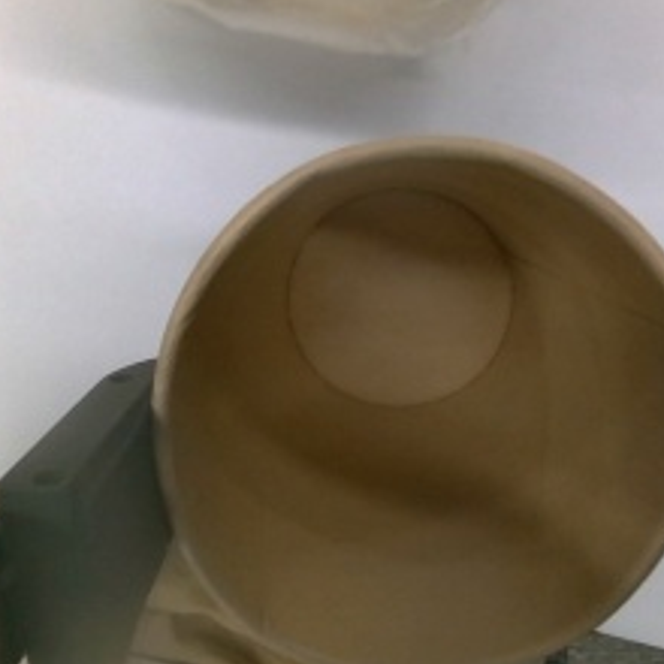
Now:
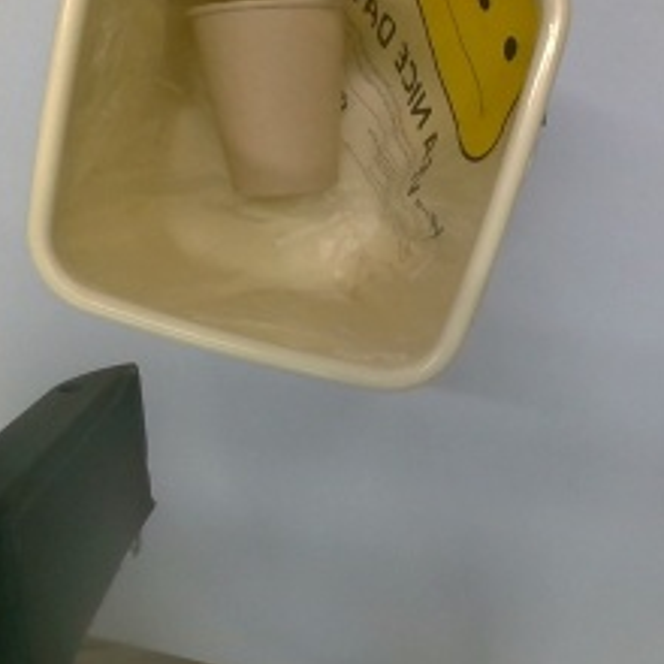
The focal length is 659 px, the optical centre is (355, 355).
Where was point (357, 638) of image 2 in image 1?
hidden
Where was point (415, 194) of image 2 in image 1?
out of view
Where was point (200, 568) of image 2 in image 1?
hidden
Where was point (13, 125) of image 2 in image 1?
out of view
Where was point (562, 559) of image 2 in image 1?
out of view
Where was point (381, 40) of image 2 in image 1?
out of view
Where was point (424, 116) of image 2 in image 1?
out of view
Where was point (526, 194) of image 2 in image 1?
out of view
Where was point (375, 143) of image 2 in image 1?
out of view
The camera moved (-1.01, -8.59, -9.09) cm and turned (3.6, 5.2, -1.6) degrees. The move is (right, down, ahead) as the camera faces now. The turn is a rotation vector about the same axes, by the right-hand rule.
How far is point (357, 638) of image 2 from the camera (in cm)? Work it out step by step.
Same point in image 1: hidden, so can't triangulate
Depth ≈ 42.1 cm
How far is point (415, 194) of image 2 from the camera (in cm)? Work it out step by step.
Same point in image 1: out of view, so can't triangulate
Depth ≈ 32.5 cm
